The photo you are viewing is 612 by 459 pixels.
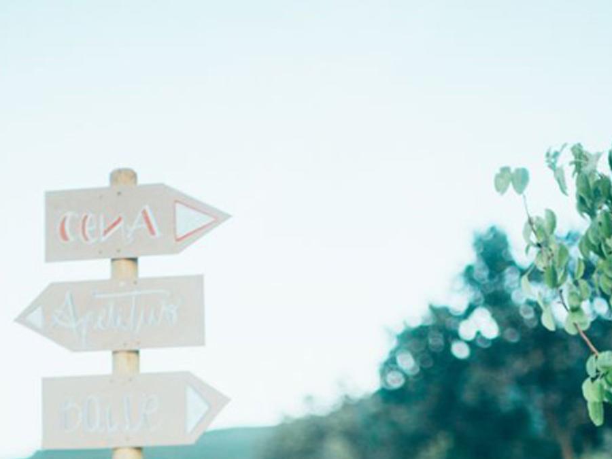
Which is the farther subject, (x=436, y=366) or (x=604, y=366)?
(x=436, y=366)

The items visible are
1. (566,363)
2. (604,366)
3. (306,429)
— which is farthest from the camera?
(306,429)

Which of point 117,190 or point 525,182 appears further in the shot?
point 117,190

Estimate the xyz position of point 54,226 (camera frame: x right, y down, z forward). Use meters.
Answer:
(-1.34, -0.02, 4.95)

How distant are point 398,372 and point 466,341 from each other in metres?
4.08

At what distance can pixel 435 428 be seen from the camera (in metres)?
44.1

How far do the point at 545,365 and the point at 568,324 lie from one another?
4056 cm

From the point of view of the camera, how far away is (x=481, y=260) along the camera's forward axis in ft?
151

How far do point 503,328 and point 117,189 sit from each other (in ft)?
134

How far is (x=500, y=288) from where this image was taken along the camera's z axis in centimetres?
4486

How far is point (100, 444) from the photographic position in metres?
4.61

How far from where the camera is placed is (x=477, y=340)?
4482 centimetres

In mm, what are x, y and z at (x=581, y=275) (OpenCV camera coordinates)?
(912, 151, 3061)

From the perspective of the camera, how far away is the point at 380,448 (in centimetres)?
4586

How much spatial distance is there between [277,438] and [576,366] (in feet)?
59.1

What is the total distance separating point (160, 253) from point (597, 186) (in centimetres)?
249

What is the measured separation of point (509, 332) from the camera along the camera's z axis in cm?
4379

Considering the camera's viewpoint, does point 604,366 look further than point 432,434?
No

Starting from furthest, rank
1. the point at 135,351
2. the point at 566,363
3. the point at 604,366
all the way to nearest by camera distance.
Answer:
the point at 566,363 > the point at 135,351 > the point at 604,366

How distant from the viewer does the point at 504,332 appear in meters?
44.0

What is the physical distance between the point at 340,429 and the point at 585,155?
47.2 meters

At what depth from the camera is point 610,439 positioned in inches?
1650

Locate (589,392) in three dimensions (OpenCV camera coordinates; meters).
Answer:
(0.90, 0.52, 2.94)
